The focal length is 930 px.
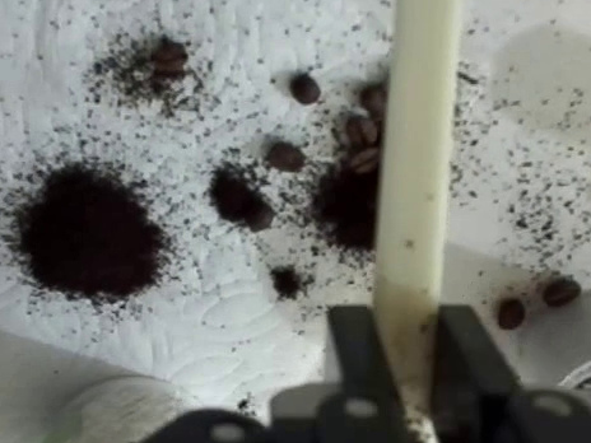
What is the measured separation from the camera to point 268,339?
30.4cm

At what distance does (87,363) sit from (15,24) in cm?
11.2

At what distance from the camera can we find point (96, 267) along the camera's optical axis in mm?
291

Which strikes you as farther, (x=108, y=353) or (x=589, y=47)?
(x=108, y=353)

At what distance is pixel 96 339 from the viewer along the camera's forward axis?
30.3cm

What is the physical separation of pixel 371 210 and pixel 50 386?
0.123 metres

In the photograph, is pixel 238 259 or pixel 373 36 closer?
pixel 373 36

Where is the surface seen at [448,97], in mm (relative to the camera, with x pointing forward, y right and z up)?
(160, 25, 21)

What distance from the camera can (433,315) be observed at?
0.167 meters

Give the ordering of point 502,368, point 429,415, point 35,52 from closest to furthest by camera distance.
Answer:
1. point 502,368
2. point 429,415
3. point 35,52

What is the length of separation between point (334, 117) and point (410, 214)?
0.376 ft

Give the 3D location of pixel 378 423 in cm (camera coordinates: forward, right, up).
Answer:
(12.4, 1.1, -2.7)

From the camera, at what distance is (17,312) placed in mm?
296

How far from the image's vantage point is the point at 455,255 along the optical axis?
294 millimetres

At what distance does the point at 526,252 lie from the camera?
11.58 inches

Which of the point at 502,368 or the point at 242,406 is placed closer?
the point at 502,368

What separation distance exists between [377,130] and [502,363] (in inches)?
5.44

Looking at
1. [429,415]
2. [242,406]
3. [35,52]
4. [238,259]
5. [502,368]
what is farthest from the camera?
[242,406]

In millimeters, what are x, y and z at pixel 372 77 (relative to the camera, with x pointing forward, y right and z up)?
(270, 21, 41)

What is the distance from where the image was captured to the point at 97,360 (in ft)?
1.005

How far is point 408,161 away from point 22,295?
0.173m

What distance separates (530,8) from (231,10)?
0.268 feet

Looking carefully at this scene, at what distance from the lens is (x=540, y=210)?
0.948 feet
